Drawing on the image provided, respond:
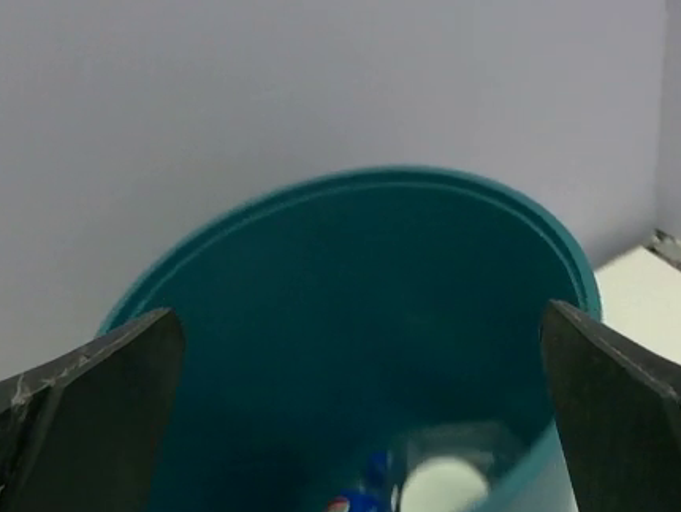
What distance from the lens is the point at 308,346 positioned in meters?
0.43

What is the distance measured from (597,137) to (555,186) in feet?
0.20

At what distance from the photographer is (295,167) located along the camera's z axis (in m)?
0.47

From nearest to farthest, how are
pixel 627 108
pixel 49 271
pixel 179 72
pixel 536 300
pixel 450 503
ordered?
1. pixel 450 503
2. pixel 536 300
3. pixel 179 72
4. pixel 49 271
5. pixel 627 108

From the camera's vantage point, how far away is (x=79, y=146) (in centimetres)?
40.6

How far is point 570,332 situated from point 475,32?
0.39 m

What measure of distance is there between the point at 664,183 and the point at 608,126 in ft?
0.37

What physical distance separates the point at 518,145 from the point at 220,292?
29.5cm

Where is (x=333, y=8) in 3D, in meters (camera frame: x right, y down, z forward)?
(-0.005, -0.166, 0.418)

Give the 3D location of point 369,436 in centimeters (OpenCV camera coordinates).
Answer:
(2.2, 13.3, 46.5)

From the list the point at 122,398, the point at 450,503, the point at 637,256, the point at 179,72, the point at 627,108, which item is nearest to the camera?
the point at 122,398

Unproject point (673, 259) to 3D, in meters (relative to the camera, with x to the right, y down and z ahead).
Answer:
(0.351, 0.004, 0.635)

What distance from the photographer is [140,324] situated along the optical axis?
132 millimetres

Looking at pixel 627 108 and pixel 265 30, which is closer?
pixel 265 30

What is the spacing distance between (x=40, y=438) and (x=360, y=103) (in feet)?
1.30

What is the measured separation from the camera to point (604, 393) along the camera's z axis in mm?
106

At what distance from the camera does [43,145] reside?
39.8 cm

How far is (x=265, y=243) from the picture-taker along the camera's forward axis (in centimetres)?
39.1

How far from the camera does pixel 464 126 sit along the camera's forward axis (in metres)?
0.50

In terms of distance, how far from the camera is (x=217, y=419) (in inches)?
15.11

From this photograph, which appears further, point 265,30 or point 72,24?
point 265,30

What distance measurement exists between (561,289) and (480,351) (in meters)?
0.12

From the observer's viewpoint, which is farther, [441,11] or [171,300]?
[441,11]
